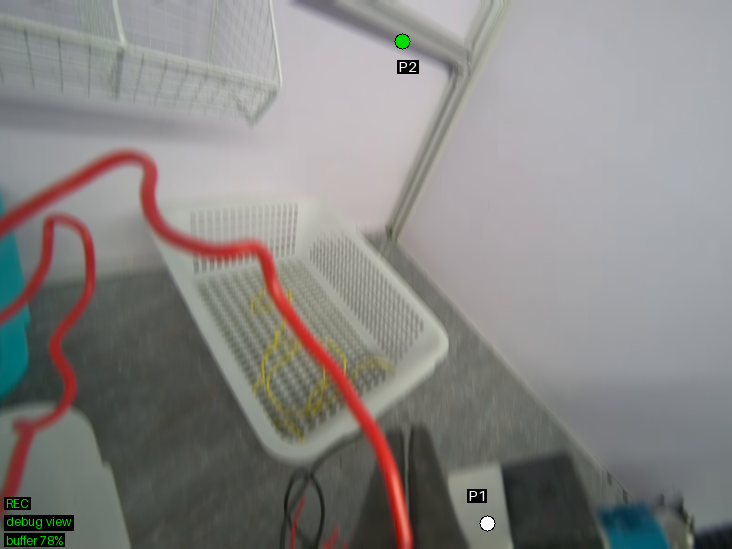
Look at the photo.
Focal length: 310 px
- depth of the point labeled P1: 9 cm
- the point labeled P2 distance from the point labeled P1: 60 cm
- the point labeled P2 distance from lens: 51 cm
